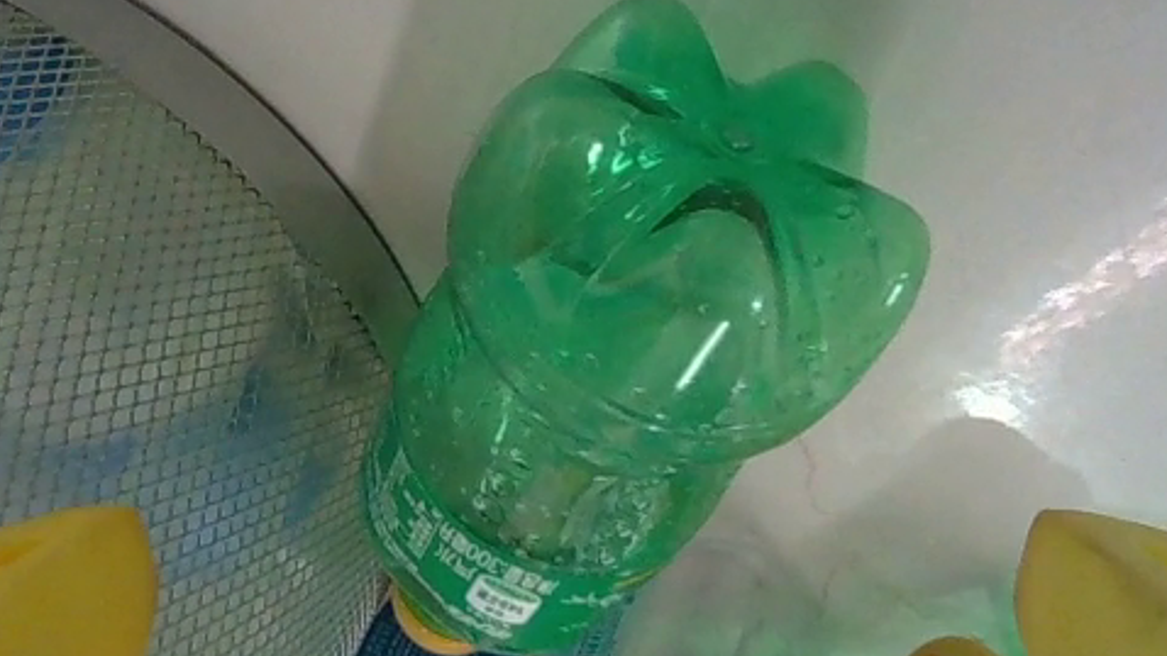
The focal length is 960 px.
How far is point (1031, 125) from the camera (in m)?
0.14
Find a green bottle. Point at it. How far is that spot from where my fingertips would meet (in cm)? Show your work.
Where the fingertips would meet: pixel (587, 557), depth ≈ 9.4 cm
Green bottle: pixel (679, 276), depth ≈ 11.6 cm
Forward = object depth − fingertip depth = 11.6 − 9.4 = 2.2 cm
Right of the fingertips ≈ 1.1 cm
Down from the fingertips ≈ -2.6 cm
Distance = √(forward² + right² + down²) = √(2.2² + 1.1² + (-2.6)²) = 3.6 cm
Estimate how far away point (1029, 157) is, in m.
0.14
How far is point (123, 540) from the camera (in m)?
0.09
